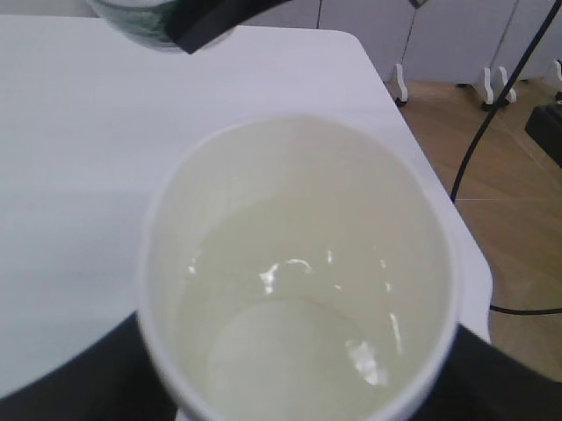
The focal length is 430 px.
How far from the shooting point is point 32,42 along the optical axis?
42.6cm

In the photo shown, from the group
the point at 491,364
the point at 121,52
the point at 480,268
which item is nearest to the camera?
the point at 491,364

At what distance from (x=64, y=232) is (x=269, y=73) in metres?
0.24

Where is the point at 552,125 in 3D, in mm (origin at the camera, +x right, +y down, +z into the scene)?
(213, -55, 342)

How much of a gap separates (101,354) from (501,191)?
1486 mm

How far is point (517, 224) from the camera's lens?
4.155ft

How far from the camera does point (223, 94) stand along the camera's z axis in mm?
384

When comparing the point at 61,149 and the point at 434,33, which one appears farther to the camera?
the point at 434,33

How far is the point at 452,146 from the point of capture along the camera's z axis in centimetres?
151.8

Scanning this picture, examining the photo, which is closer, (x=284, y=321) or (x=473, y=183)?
(x=284, y=321)

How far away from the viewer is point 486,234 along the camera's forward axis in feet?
4.02

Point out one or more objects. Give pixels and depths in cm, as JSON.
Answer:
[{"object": "cup", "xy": [299, 273], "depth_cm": 14.4}]

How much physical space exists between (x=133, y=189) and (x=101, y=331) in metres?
0.10

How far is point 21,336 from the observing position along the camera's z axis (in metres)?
0.20

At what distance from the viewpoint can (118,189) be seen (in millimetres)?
286

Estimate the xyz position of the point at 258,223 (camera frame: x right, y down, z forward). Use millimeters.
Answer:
(-7, 9, 135)

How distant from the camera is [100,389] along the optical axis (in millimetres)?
69
